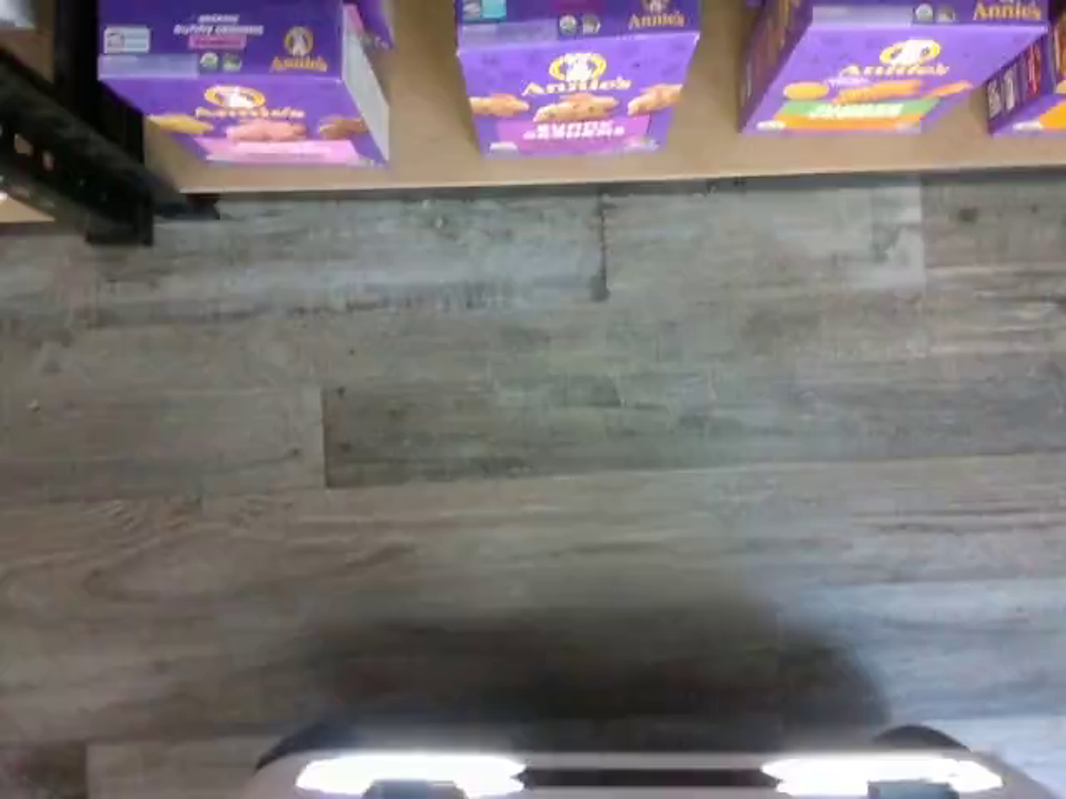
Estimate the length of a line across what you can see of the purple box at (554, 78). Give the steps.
Actual span ≈ 13.7 cm
Edges: (465, 78), (685, 78)
Span in pixels = 685 − 465 = 220 px
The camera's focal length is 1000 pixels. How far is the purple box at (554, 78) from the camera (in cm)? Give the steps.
Depth = focal length × actual span / span in pixels = 1000 × 13.7 / 220 = 62.3 cm
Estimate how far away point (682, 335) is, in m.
0.833
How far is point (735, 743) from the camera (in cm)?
81.3
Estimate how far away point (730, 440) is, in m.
0.828
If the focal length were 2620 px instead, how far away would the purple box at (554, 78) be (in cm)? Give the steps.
Depth = focal length × actual span / span in pixels = 2620 × 13.7 / 220 = 163.2 cm
